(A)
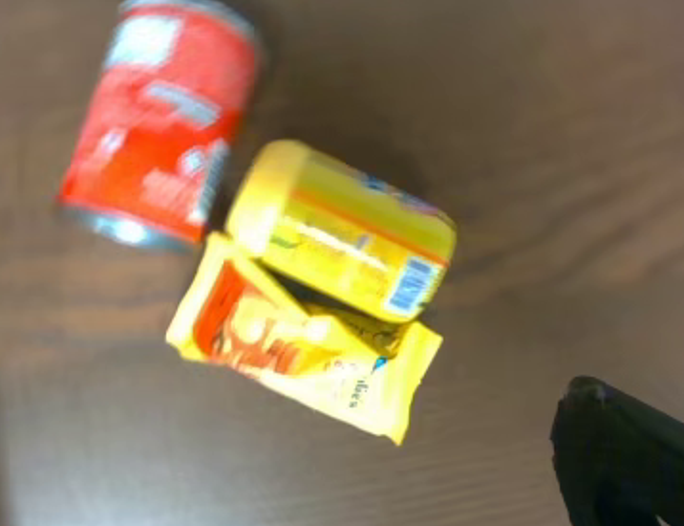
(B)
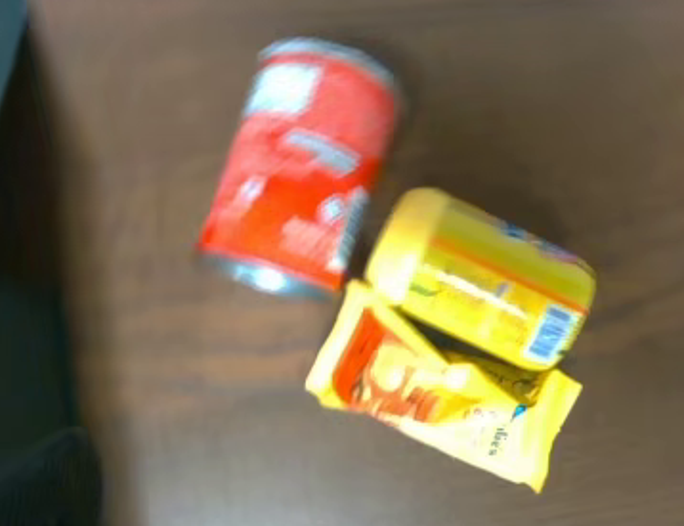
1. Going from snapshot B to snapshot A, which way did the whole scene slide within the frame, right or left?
left
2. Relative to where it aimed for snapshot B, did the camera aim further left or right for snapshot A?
right
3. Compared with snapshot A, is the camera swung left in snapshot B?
yes
